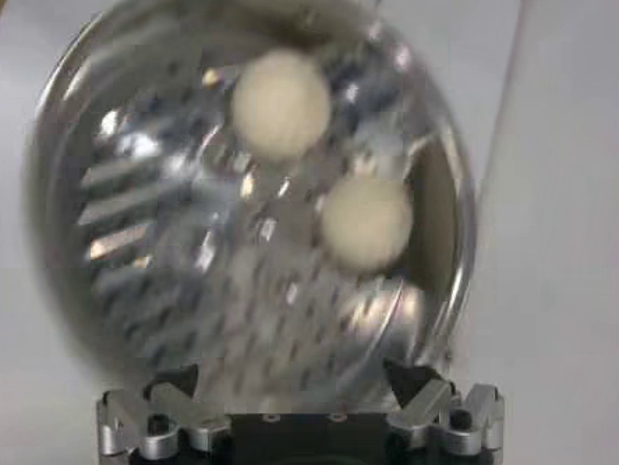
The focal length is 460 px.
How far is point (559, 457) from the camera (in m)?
0.482
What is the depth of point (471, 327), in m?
0.570
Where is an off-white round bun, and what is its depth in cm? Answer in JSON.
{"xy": [279, 95], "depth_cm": 31.9}
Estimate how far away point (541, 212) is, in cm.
54.1
